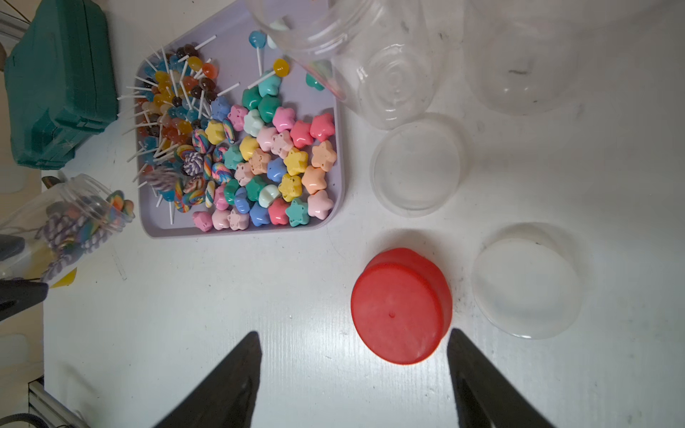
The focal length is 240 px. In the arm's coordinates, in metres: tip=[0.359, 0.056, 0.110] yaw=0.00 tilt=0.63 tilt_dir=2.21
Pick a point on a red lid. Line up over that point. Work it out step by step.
Red lid: pixel (397, 311)
Spot straight below the gripper: (392, 293)
Gap right in the picture ≈ 0.004 m
Gap up in the picture ≈ -0.011 m
Picture right, in the arm's axes = (cos(yaw), sin(yaw)) = (cos(0.00), sin(0.00)) = (1.000, 0.000)
Picture up, in the arm's axes = (-sin(yaw), cos(yaw)) = (0.000, 1.000)
Move = gap right · picture right + gap up · picture up = 0.004 · (1.000, 0.000) + (-0.011) · (0.000, 1.000) = (0.004, -0.011) m
New position = tip + move = (0.359, 0.056) + (0.004, -0.011) = (0.363, 0.045) m
Length of the move = √(0.004² + (-0.011)²) = 0.012 m
Lined up before moving (within 0.02 m)? 0.012 < 0.02, so yes
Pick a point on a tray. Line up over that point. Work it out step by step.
Tray: pixel (237, 59)
Spot straight below the gripper: (392, 293)
Gap right in the picture ≈ -0.176 m
Gap up in the picture ≈ 0.205 m
Picture right, in the arm's axes = (cos(yaw), sin(yaw)) = (cos(0.00), sin(0.00)) = (1.000, 0.000)
Picture up, in the arm's axes = (-sin(yaw), cos(yaw)) = (0.000, 1.000)
Move = gap right · picture right + gap up · picture up = -0.176 · (1.000, 0.000) + 0.205 · (0.000, 1.000) = (-0.176, 0.205) m
New position = tip + move = (0.359, 0.056) + (-0.176, 0.205) = (0.183, 0.261) m
Length of the move = √((-0.176)² + 0.205²) = 0.270 m
Lined up before moving (within 0.02 m)? 0.270 ≥ 0.02, so no
